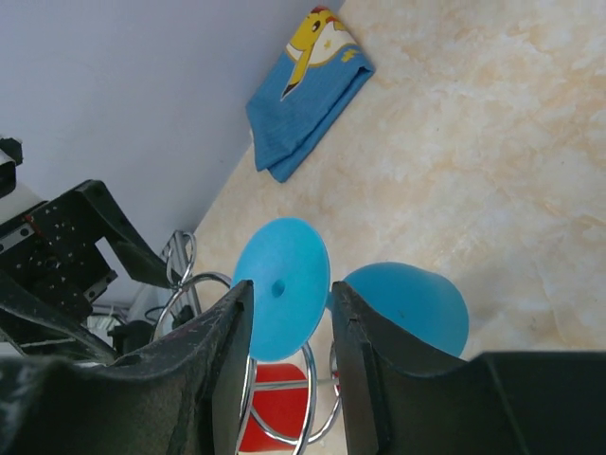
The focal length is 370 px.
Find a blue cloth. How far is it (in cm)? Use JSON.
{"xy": [289, 123], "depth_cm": 61.3}
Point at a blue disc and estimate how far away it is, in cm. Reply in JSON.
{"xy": [285, 256], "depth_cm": 18.9}
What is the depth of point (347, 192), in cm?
50.6
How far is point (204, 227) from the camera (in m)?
0.792
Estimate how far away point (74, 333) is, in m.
0.259
